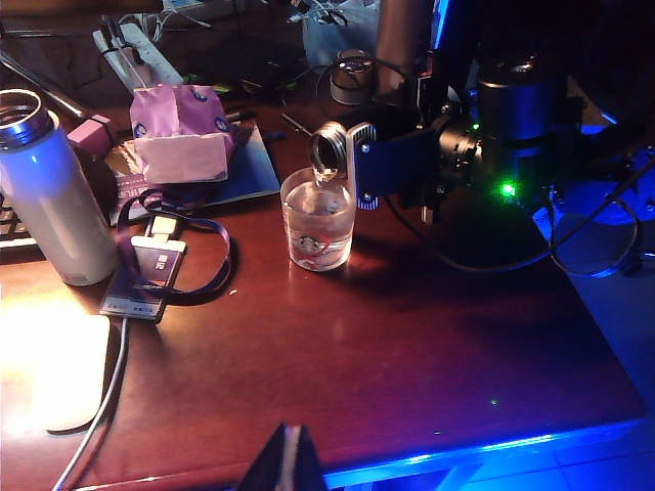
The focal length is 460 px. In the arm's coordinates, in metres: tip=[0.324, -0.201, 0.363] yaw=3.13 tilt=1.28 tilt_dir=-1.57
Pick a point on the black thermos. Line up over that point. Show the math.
Black thermos: at (330, 150)
Going straight down, the gripper lands: below the image
Gap right in the image ≈ -0.006 m
Gap up in the image ≈ 0.328 m
Image right, in the arm's axes = (cos(yaw), sin(yaw)) = (cos(3.13), sin(3.13)) = (-1.000, 0.012)
Image up, in the arm's axes = (-sin(yaw), cos(yaw)) = (-0.012, -1.000)
Move = gap right × image right + gap up × image up = -0.006 × (-1.000, 0.012) + 0.328 × (-0.012, -1.000) = (0.002, -0.328) m
New position = tip + move = (0.324, -0.201) + (0.002, -0.328) = (0.326, -0.529) m
Distance to move = √(0.002² + (-0.328)²) = 0.328 m
Lined up before moving (within 0.02 m)? 0.328 ≥ 0.02, so no
